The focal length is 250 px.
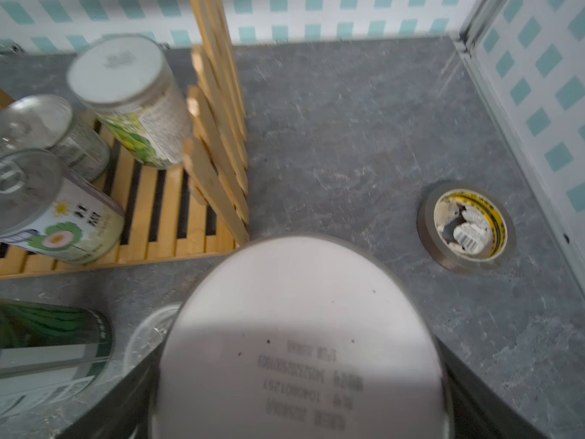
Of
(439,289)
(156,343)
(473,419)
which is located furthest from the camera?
(439,289)

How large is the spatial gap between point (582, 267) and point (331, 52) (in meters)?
0.460

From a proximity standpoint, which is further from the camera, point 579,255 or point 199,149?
point 579,255

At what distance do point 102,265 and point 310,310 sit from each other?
281 millimetres

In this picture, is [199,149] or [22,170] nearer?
[199,149]

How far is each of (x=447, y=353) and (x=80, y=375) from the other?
28.4 centimetres

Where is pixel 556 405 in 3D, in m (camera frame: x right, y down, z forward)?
(0.248, 0.162, 0.230)

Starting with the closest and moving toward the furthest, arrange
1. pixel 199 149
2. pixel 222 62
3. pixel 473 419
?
1. pixel 473 419
2. pixel 199 149
3. pixel 222 62

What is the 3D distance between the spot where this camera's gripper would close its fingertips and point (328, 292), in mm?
32

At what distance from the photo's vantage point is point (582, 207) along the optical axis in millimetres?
314

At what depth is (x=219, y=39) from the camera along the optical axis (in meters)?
0.222

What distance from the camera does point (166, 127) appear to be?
0.860 ft

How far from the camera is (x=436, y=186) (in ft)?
1.043

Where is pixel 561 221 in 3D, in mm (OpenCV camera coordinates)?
(377, 3, 338)

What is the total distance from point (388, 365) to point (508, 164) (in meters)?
0.390

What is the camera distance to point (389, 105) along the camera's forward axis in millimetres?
371

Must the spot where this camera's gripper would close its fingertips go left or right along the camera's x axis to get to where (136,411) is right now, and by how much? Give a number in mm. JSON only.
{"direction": "left", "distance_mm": 44}

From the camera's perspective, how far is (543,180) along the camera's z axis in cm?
35.7

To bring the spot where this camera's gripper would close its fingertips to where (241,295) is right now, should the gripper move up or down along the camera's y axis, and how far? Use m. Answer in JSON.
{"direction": "up", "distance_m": 0.025}

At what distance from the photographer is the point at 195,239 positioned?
10.76 inches

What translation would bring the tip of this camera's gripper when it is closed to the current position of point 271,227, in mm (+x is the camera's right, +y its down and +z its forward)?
(-27, -39, 201)

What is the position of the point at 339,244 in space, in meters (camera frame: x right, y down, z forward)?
(0.016, 0.008, 0.085)

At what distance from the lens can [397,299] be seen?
3.09 inches

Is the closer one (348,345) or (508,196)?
(348,345)

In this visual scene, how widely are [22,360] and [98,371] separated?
90mm

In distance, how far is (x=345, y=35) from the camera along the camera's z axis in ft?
1.525

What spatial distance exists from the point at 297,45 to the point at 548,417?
54.3 cm
